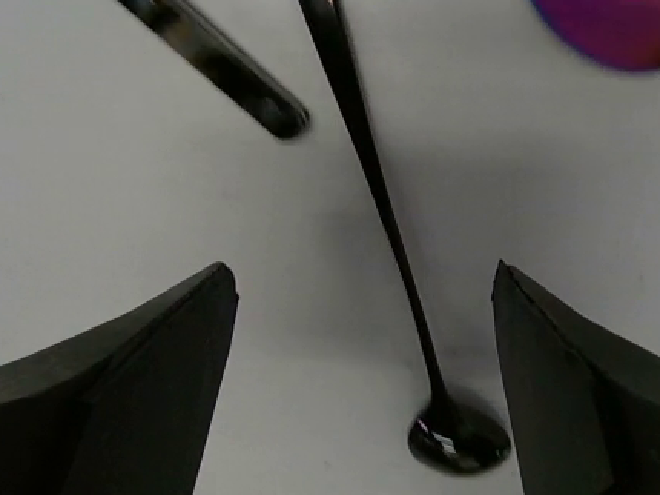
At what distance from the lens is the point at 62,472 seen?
0.245 feet

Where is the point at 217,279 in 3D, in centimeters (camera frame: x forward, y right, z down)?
(13.6, -2.5, 0.7)

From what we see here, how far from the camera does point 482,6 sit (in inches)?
6.32

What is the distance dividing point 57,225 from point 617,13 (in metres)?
0.195

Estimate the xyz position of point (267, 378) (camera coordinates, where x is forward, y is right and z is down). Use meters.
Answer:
(0.244, -0.024, 0.051)

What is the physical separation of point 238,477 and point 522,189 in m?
0.182

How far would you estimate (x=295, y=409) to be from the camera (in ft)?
0.820

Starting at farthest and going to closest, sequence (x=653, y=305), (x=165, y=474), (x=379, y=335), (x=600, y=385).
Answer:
(x=379, y=335), (x=653, y=305), (x=165, y=474), (x=600, y=385)

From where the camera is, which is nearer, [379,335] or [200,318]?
[200,318]

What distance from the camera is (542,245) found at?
0.633 ft

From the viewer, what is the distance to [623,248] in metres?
0.188

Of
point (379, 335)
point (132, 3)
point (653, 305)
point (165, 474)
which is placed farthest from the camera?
point (379, 335)

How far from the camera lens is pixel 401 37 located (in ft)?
0.554

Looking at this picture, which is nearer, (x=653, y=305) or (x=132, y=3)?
(x=132, y=3)

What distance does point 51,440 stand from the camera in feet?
0.237

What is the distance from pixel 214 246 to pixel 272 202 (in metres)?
0.029

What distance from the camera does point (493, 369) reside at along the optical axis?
8.73 inches

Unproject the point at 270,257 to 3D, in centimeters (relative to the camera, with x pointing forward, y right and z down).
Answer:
(21.5, -2.0, 0.3)

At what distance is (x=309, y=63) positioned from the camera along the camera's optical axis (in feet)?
0.584

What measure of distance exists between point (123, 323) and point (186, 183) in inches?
4.16

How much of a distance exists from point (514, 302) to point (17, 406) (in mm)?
89

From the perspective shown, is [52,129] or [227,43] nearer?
[227,43]

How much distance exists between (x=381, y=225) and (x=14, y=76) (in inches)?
5.01
